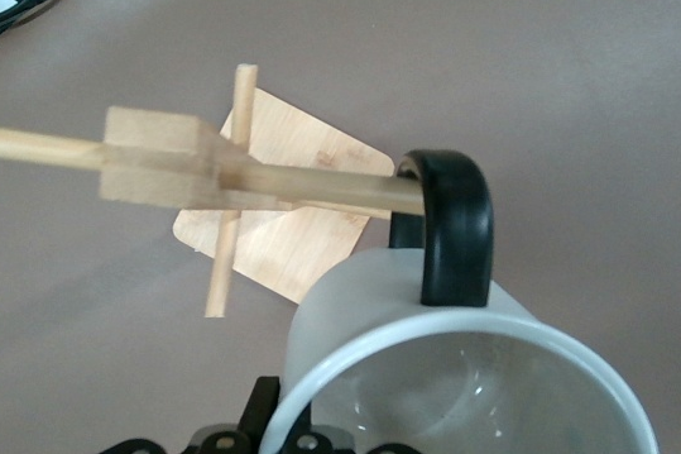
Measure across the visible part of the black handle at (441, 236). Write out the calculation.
Actual span ≈ 4.2 cm
Edge pixels: (441, 149), (441, 305)
Span in pixels = 305 - 149 = 156 px
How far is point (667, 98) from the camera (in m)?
0.451
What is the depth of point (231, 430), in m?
0.122
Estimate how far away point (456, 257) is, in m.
0.117
